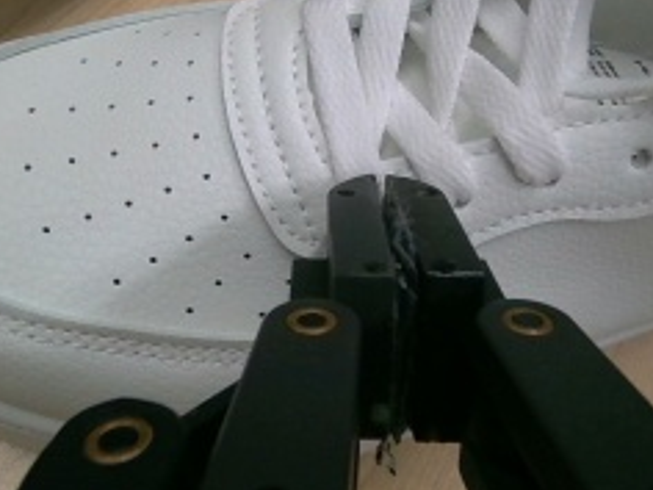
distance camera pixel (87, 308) 11.1 cm
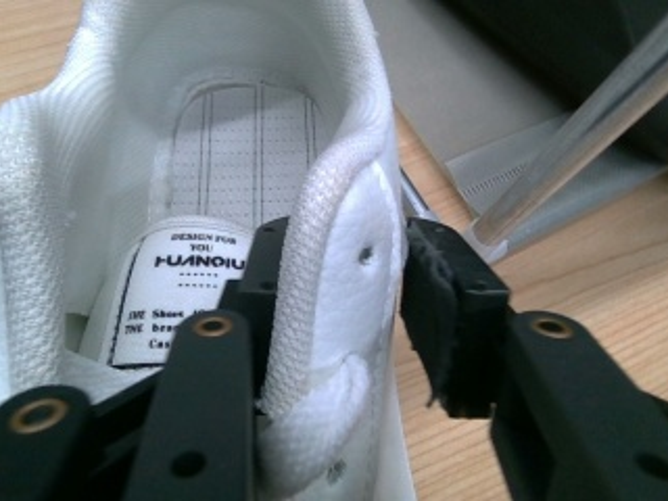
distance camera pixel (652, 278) 19.3 cm
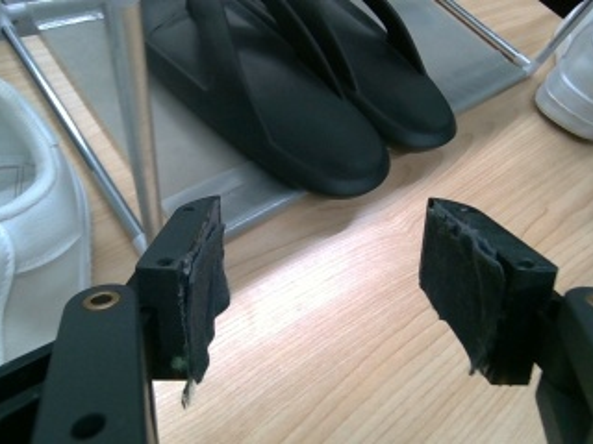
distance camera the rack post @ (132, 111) 12.9 cm
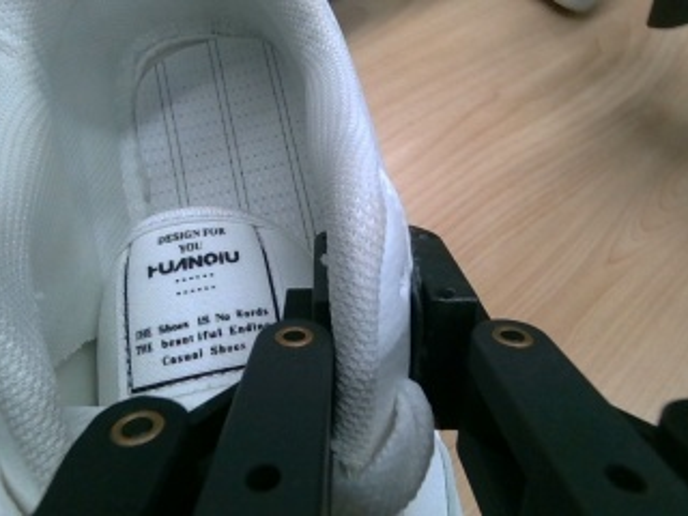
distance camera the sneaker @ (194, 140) 15.9 cm
